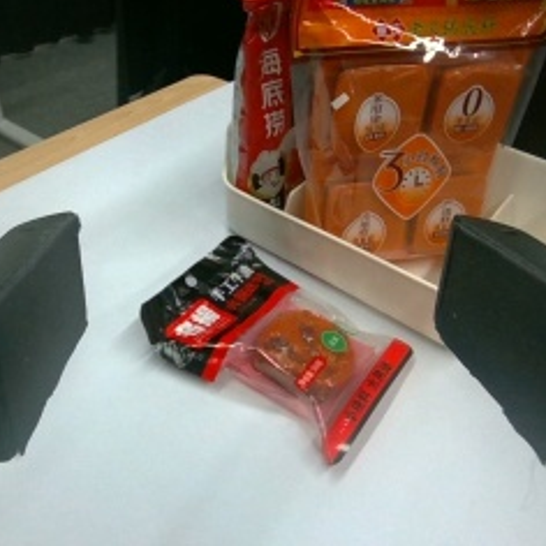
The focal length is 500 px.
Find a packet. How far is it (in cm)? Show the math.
Location: (232, 320)
Endpoints: (175, 280), (373, 408)
Size in pixels = sqrt((373 - 175)^2 + (408 - 280)^2) = 236 px
Real size ≈ 15.1 cm
Distance = focal length * real size / size in pixels = 500 * 15.1 / 236 = 32.0 cm
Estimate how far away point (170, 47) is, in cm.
152.9
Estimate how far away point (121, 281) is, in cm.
37.0
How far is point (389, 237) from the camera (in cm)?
36.7
